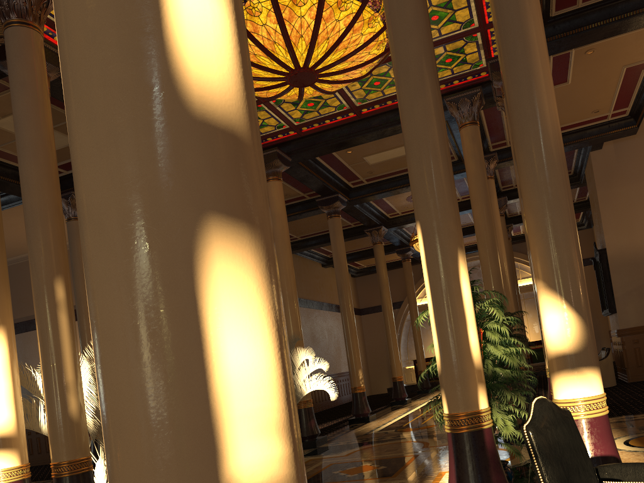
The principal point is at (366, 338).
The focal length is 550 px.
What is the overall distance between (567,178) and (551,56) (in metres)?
6.77

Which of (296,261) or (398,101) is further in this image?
(296,261)

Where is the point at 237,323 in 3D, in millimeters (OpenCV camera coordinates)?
(-214, -26, 914)

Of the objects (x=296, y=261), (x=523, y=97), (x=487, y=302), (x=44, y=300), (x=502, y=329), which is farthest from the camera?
(x=296, y=261)

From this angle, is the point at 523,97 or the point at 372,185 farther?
the point at 372,185

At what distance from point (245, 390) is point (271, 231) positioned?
1.06 ft

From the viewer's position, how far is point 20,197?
36.6ft

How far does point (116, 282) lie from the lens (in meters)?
0.89

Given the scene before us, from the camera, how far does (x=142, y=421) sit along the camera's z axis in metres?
0.87

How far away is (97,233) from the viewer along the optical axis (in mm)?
907

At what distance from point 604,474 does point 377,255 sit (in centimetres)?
1568

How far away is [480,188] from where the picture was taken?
9.62 m

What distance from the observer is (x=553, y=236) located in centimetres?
392

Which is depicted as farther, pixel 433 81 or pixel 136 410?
pixel 433 81

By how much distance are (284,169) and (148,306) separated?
10902 millimetres

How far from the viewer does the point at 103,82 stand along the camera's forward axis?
2.95ft

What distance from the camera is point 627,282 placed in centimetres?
1357

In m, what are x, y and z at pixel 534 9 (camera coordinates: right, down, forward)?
(1.21, -2.42, 4.02)

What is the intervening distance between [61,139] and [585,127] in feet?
36.5

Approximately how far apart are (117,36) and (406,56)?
151 inches

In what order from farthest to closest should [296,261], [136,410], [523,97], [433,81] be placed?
[296,261] → [433,81] → [523,97] → [136,410]

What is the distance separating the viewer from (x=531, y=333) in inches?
980

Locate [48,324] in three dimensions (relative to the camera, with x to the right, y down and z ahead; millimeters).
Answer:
(-3110, -138, 5361)
